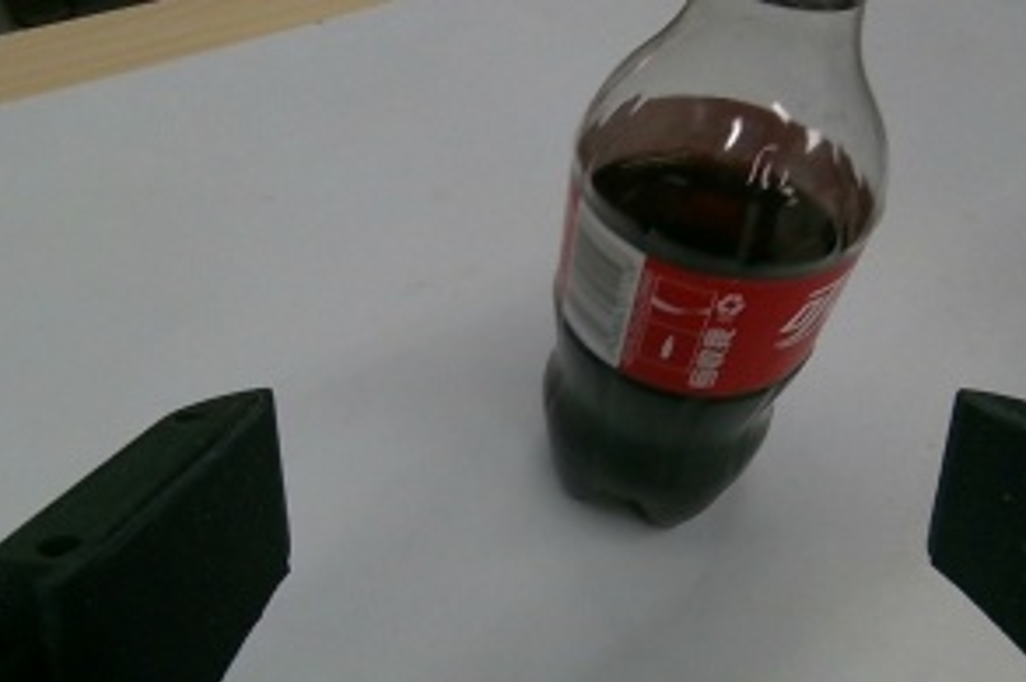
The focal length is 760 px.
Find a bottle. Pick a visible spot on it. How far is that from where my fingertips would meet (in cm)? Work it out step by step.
Where the fingertips would meet: at (628, 433), depth: about 11.2 cm
Bottle: at (726, 166), depth: about 13.9 cm
Ahead = object depth - fingertip depth = 13.9 - 11.2 = 2.7 cm
Right of the fingertips: about 2.0 cm
Down from the fingertips: about -4.8 cm
Distance = sqrt(ahead^2 + right^2 + down^2) = sqrt(2.7^2 + 2.0^2 + (-4.8)^2) = 5.9 cm
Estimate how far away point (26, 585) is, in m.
0.061
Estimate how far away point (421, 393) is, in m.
0.237
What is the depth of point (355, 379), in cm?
23.8
